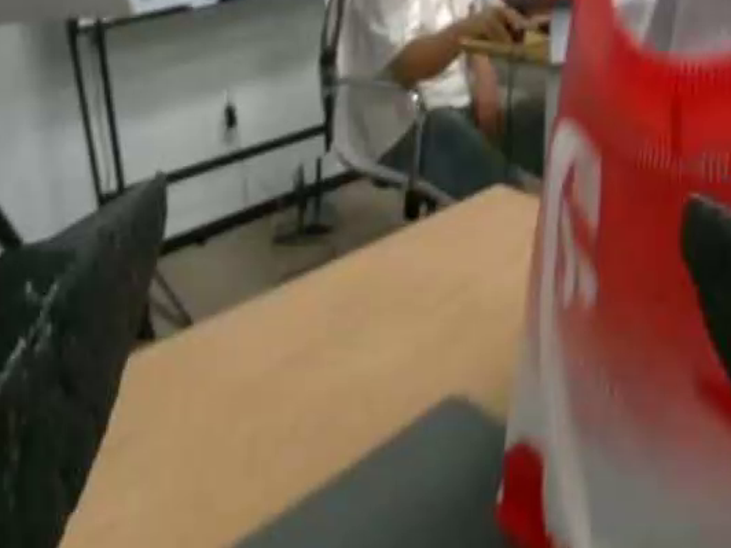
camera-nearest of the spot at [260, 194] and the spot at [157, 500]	the spot at [157, 500]
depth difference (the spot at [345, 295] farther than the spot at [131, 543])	10.5 inches
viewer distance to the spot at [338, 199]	134.5 inches
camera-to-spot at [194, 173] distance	115.0 inches
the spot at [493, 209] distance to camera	35.2 inches
